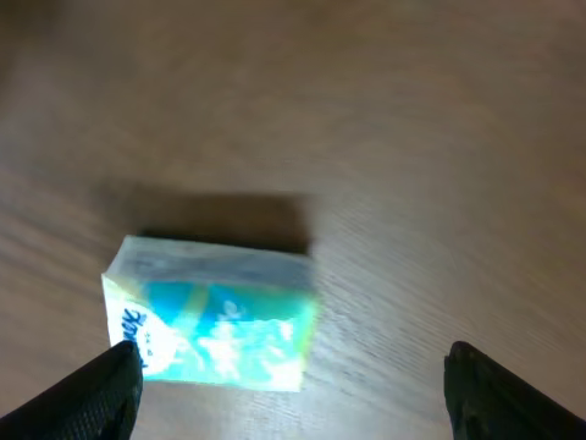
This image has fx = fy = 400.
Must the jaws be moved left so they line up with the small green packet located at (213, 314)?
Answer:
Yep
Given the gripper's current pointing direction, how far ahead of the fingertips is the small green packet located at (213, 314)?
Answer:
34 mm
